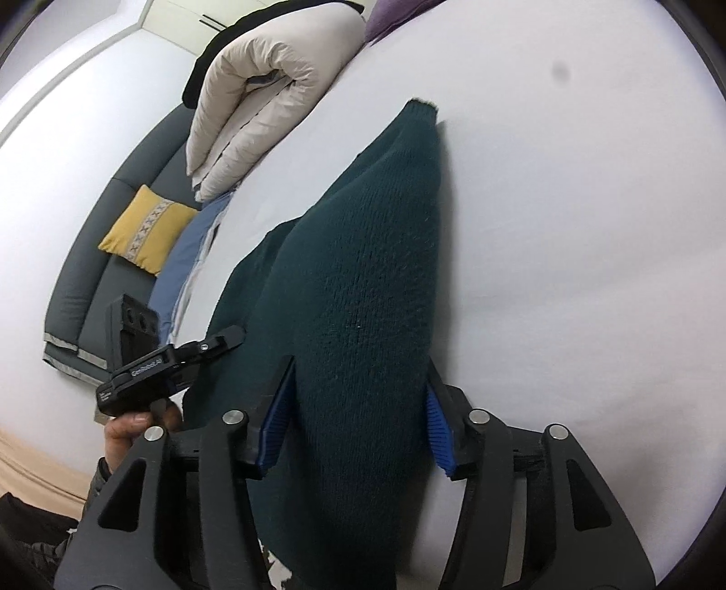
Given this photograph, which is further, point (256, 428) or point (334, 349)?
point (334, 349)

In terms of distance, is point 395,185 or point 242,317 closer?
point 395,185

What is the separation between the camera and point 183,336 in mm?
638

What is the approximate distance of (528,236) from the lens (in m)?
0.105

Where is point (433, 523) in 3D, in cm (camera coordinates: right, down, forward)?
(3.0, 8.8, 7.6)

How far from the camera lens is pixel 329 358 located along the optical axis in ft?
0.347

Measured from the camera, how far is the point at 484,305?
0.358 feet

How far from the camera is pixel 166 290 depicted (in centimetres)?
85.7

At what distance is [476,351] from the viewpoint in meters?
0.103

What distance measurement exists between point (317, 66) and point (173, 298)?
0.844m

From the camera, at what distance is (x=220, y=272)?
1.807 ft

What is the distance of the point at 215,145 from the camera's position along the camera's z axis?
0.877m

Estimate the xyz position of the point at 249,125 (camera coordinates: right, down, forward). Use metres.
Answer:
(-0.336, -0.527, 0.738)

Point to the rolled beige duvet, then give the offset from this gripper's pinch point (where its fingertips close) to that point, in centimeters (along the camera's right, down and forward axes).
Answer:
(259, 100), offset (-29.9, -62.7, 56.1)

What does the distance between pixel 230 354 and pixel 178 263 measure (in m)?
0.900

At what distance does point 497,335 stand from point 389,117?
0.903 ft

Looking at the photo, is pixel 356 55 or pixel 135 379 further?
pixel 356 55

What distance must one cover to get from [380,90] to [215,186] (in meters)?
0.906
